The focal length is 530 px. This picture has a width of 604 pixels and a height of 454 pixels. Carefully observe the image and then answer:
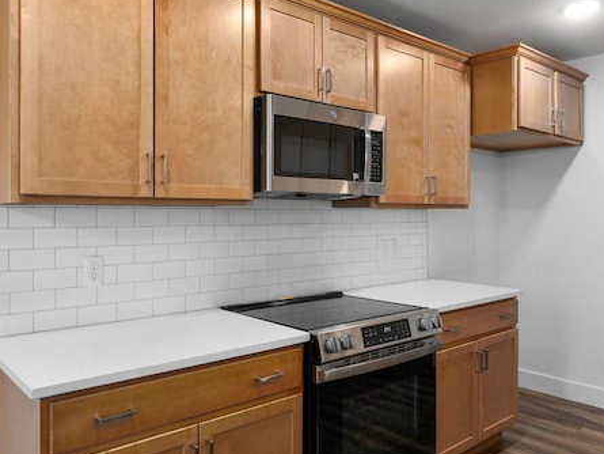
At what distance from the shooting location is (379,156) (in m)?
2.70

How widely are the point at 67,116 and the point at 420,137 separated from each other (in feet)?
6.34

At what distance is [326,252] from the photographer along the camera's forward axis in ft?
9.94

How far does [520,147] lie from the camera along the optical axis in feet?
13.2

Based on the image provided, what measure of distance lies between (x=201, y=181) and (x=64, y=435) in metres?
1.00

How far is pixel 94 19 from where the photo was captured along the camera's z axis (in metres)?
1.80

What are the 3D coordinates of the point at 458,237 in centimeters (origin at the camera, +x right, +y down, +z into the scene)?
(115, 7, 395)

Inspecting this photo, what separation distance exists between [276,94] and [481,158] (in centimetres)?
234

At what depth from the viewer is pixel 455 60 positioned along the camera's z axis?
328 cm

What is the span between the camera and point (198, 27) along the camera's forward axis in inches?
81.2

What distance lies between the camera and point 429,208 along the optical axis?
3.42 metres

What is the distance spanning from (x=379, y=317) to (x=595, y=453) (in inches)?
69.4

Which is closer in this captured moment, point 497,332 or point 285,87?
point 285,87

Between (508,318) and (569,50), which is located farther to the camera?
(569,50)

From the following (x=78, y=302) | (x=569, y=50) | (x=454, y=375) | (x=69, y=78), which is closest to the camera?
(x=69, y=78)

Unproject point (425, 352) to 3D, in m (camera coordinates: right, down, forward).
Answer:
(0.57, 0.57, 2.47)

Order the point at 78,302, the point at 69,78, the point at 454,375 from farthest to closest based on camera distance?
the point at 454,375 → the point at 78,302 → the point at 69,78

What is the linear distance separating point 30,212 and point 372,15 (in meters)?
2.17

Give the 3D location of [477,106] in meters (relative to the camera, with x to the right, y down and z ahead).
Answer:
(1.11, -0.77, 3.41)

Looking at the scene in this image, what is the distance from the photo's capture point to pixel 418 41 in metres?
3.00

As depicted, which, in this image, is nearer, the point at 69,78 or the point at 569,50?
the point at 69,78

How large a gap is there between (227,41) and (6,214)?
1.07 m

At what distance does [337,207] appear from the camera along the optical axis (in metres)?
3.05
